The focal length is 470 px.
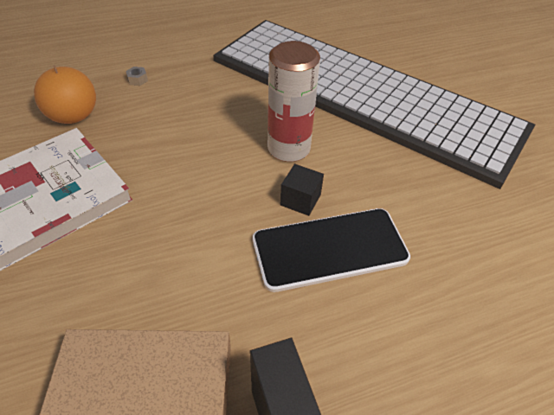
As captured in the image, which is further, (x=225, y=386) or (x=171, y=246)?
(x=171, y=246)

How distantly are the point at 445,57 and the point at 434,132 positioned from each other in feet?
0.686

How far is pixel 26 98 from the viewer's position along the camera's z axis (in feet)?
2.076

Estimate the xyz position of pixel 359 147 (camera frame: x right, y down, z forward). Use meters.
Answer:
(0.104, -0.075, 0.587)

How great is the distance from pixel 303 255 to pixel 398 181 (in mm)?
162

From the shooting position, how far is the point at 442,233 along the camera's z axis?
50.3cm

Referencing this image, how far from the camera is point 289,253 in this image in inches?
18.54

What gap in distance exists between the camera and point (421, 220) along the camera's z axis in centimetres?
51.4

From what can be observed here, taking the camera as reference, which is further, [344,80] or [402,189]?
[344,80]

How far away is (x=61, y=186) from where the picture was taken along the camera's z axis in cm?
50.7

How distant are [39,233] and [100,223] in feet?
0.197

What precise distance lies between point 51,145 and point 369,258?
38.4 cm

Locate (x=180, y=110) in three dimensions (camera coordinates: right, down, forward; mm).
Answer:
(-129, -130, 626)

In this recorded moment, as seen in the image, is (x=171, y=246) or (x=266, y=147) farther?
(x=266, y=147)

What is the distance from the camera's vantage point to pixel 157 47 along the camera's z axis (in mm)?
722

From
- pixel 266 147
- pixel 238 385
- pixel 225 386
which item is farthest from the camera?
pixel 266 147

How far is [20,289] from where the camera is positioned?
44.7 centimetres

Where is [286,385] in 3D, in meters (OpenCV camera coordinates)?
(0.006, 0.117, 0.309)

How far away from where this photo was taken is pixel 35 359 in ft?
1.323

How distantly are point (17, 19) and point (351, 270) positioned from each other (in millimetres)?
690

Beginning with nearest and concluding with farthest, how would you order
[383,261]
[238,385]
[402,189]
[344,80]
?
1. [238,385]
2. [383,261]
3. [402,189]
4. [344,80]

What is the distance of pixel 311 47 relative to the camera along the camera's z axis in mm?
486

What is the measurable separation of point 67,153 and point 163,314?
0.236 meters
